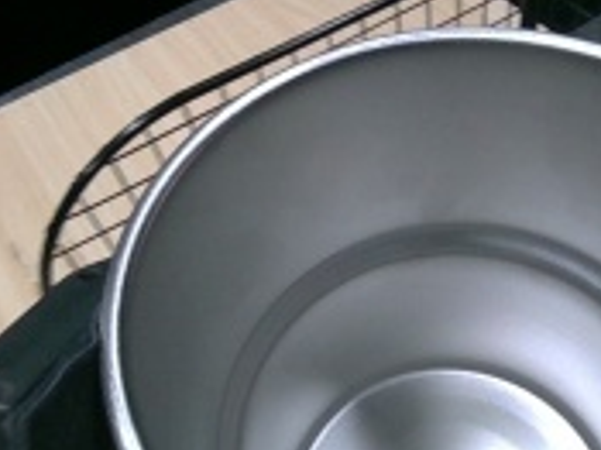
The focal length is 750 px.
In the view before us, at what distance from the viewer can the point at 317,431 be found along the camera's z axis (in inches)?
4.52

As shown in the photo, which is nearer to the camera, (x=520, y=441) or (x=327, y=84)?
(x=327, y=84)

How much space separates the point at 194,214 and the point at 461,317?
0.05m

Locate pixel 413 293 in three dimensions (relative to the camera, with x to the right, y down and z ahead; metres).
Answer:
(0.017, 0.010, 0.113)

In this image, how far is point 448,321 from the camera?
0.378ft

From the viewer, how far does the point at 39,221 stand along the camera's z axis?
0.42m

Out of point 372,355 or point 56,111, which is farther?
point 56,111

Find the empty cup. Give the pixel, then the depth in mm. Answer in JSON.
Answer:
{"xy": [496, 355], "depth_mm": 116}

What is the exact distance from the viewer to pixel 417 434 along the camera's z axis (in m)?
0.12

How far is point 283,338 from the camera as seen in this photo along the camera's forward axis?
0.10m

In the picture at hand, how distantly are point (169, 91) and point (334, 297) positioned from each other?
0.39 metres

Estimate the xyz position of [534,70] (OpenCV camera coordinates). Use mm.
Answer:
(27, -18, 85)

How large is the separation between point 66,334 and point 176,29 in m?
0.47

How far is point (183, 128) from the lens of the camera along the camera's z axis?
457mm

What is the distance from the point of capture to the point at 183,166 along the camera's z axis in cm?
8.0

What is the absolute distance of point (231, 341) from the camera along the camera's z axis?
94 mm

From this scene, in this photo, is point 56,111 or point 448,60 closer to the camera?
point 448,60

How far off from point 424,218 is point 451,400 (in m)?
0.03
